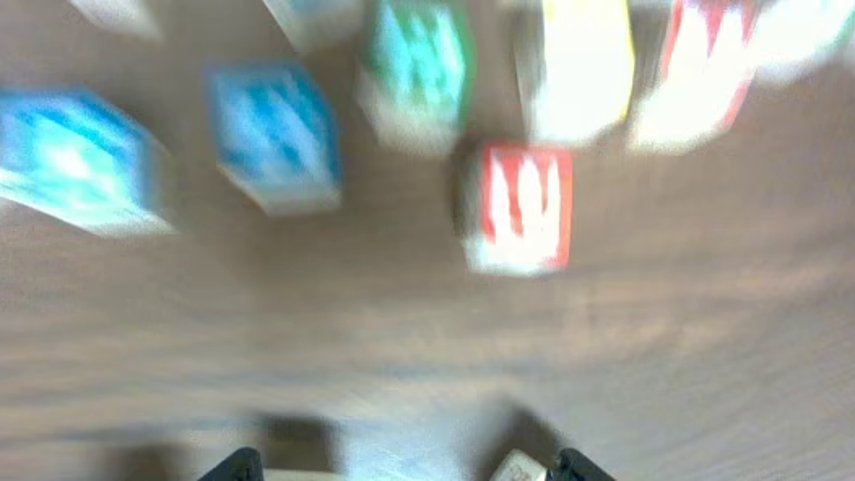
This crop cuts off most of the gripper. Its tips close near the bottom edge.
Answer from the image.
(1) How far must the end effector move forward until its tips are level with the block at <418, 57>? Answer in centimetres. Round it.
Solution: 12 cm or so.
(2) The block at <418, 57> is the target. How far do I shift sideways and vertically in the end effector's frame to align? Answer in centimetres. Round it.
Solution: Move 1 cm to the right and 7 cm up.
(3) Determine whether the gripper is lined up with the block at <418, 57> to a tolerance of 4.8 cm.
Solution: no
